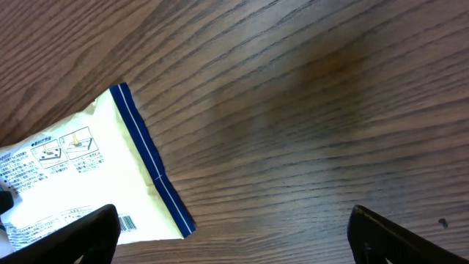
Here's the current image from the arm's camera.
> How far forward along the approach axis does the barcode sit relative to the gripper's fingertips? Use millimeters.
76
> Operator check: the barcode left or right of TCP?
left
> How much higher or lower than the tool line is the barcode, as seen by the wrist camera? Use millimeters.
85 down
